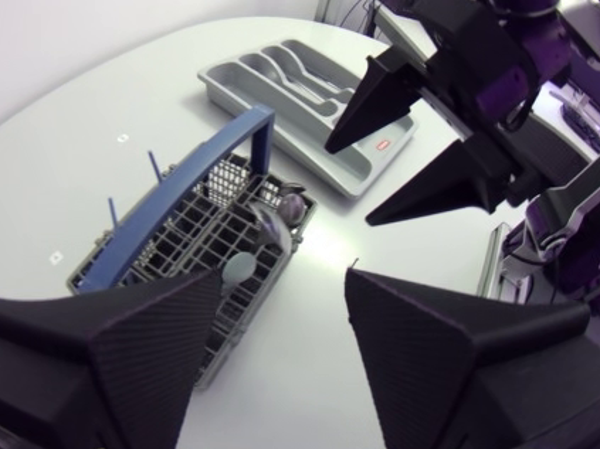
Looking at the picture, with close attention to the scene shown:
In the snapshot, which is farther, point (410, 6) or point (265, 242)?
point (410, 6)

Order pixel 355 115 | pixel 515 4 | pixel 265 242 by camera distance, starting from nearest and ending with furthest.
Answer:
pixel 515 4 → pixel 355 115 → pixel 265 242

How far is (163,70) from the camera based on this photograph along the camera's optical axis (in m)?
0.59

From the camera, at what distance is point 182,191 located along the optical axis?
0.19 meters

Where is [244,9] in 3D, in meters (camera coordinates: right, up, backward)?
(-0.174, 0.699, -0.867)

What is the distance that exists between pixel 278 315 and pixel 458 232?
342 millimetres

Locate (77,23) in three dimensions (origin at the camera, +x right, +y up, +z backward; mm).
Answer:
(-462, 408, -449)

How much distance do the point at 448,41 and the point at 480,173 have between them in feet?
0.24

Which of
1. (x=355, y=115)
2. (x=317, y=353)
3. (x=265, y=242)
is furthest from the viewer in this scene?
(x=317, y=353)

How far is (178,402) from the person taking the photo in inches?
2.85

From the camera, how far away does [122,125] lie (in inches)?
18.95

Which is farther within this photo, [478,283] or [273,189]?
[478,283]

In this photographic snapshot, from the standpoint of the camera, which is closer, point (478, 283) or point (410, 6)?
point (478, 283)

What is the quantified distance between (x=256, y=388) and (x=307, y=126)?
421 millimetres

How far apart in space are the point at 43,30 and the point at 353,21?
1.39 meters

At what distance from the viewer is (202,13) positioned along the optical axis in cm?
73.8

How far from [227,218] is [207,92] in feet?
1.16

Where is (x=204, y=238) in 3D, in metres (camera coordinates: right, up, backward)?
(-0.084, -0.014, -0.278)

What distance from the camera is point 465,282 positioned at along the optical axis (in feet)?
1.51

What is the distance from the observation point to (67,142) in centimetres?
43.6

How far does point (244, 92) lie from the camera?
1.903 feet

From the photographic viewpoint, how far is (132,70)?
56.8 centimetres

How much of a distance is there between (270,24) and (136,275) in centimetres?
83.3
